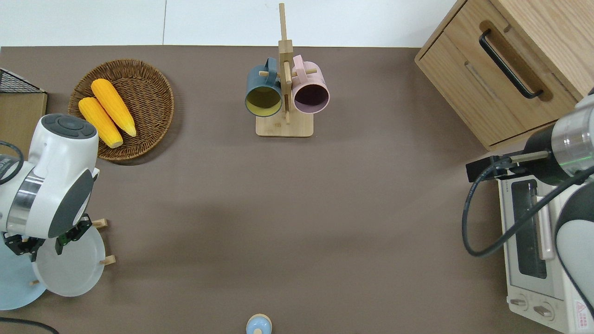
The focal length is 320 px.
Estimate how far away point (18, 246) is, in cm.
57.7
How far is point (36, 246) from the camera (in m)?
0.597
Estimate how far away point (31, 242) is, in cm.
60.4
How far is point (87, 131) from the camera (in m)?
0.473
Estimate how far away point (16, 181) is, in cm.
40.3
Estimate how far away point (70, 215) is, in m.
0.437
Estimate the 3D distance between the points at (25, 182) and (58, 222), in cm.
6.5
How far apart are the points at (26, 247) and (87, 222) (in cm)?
10.3
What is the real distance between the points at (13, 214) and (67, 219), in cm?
5.6
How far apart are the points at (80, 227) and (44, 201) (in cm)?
26.9
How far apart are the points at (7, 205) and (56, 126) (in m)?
0.118
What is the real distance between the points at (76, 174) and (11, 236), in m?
0.239
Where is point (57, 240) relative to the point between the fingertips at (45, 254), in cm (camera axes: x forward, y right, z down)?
-0.3, 2.8, -3.0
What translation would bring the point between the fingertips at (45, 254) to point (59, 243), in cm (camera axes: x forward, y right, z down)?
-0.6, 3.4, -2.5
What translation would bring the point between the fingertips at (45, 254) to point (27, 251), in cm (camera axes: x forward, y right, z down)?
-5.1, 0.6, -2.0
